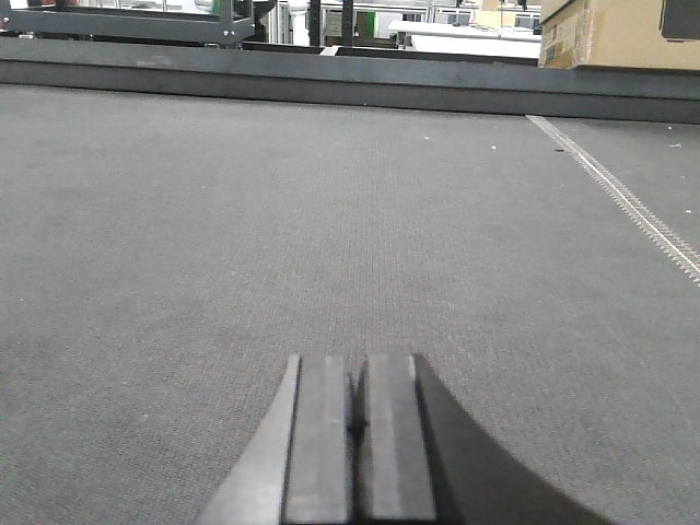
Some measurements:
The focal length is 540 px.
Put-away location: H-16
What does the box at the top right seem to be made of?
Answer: It seems to be made of cardboard.
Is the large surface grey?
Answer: Yes, the large surface is grey.
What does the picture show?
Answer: A gripper's dark fingers point out over a wide, empty grey surface, with a cardboard box and some equipment beyond its far edge.
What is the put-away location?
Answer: The put-away location is H-16.
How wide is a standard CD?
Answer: A standard CD is 12 centimetres across.
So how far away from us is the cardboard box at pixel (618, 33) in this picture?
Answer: About 853 mm.
